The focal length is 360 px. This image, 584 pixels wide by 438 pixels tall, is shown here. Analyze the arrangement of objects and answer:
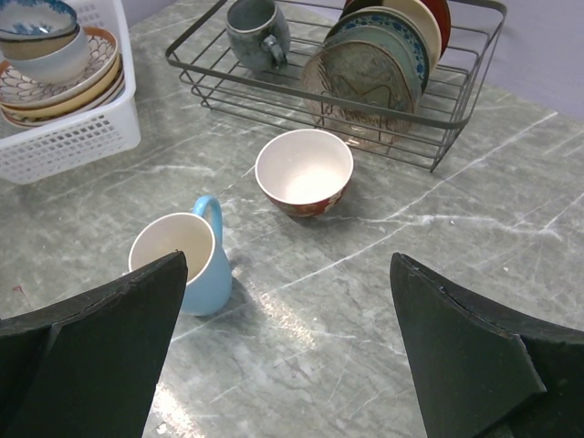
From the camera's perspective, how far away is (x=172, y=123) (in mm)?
579

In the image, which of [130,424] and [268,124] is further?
[268,124]

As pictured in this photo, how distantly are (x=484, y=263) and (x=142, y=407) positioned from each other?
0.387 m

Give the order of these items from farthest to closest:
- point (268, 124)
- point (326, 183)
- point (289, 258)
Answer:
1. point (268, 124)
2. point (326, 183)
3. point (289, 258)

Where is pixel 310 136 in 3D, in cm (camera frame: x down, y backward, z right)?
(-10.2, -45.3, 1.5)

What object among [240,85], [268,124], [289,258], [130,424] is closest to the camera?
[130,424]

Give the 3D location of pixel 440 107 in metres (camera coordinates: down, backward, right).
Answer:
(-0.161, -0.522, 0.207)

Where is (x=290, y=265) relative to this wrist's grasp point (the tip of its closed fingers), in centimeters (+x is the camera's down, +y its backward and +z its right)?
(3.8, -27.4, -0.4)

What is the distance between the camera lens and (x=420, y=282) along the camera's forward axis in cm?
11.2

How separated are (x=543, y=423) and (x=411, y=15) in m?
0.487

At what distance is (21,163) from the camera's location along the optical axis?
0.490 m

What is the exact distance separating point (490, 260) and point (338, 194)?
18.7 cm

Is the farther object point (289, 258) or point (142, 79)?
point (142, 79)

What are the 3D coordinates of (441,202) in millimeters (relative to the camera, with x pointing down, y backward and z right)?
(-19, -448, 178)

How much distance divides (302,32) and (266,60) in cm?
17.9

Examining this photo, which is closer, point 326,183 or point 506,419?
point 506,419

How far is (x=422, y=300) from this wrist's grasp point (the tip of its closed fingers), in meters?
0.059

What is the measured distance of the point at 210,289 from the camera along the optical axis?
34.3 cm

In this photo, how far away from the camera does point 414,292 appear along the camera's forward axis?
118 millimetres

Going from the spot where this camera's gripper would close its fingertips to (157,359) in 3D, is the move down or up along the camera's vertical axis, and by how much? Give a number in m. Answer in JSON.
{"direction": "down", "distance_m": 0.030}

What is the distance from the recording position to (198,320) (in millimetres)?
397

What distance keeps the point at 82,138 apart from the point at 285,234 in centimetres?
31.3

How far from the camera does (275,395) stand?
1.146ft

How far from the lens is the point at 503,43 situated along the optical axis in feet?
1.648

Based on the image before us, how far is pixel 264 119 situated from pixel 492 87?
0.356m

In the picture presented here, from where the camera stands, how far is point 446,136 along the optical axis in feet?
1.560

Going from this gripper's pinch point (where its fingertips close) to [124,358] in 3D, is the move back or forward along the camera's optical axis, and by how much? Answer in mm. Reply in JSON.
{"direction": "back", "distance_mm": 50}
